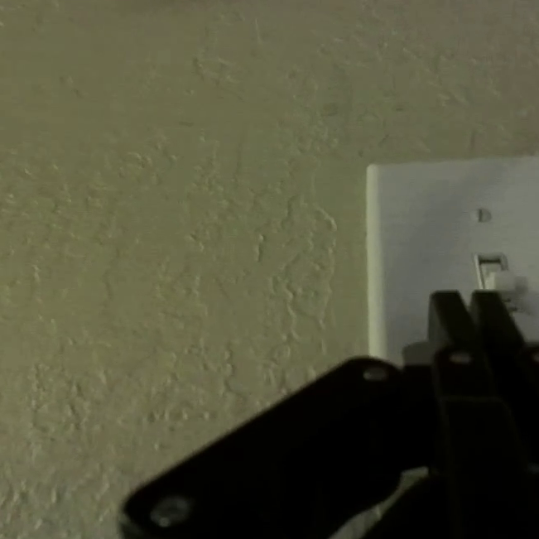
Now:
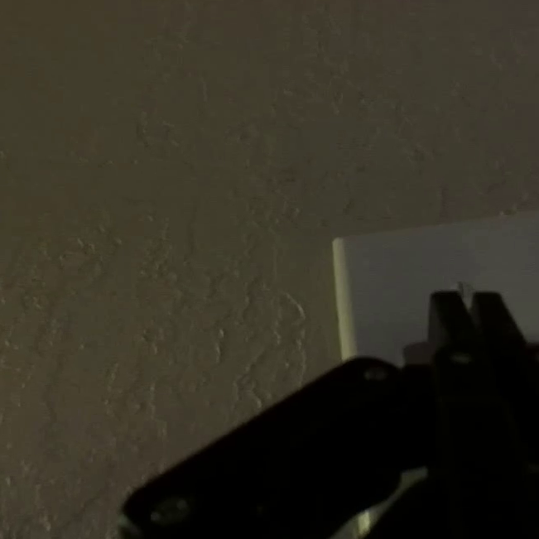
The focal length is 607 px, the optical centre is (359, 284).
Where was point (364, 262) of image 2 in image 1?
[394, 187]
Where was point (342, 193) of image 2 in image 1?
[379, 128]
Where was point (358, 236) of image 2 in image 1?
[392, 165]
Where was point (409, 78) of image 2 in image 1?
[450, 32]
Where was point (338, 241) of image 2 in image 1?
[372, 168]
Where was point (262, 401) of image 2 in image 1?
[293, 295]
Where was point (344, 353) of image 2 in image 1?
[370, 261]
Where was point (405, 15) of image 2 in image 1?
out of view
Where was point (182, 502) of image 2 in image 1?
on the gripper
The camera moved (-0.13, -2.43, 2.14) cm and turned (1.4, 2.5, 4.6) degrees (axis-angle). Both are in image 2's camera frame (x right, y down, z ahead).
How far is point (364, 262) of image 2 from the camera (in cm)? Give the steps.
Match in image 1: (394, 187)
Lens distortion: small
Corrected for the turn = (394, 187) rotated by (-1.4, -2.5, -4.6) degrees = (360, 201)
Parallax in y = 201 - 262 = -61 px
Pixels from centre = 201 - 284 = -83 px
Depth = (focal length * move down - pixels from centre * move ahead) / parallax = (607 * (-2.43) - (-83) * 2.14) / (-61) = (-1475.01 - (-177.62)) / (-61) = -1297.39 / (-61) = 21.3 cm
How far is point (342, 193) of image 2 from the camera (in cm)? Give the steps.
Match in image 1: (379, 128)
Lens distortion: small
Corrected for the turn = (379, 128) rotated by (-1.4, -2.5, -4.6) degrees = (341, 144)
Parallax in y = 144 - 193 = -49 px
Pixels from centre = 144 - 284 = -140 px
Depth = (focal length * move down - pixels from centre * move ahead) / parallax = (607 * (-2.43) - (-140) * 2.14) / (-49) = (-1475.01 - (-299.6)) / (-49) = -1175.41 / (-49) = 24.0 cm
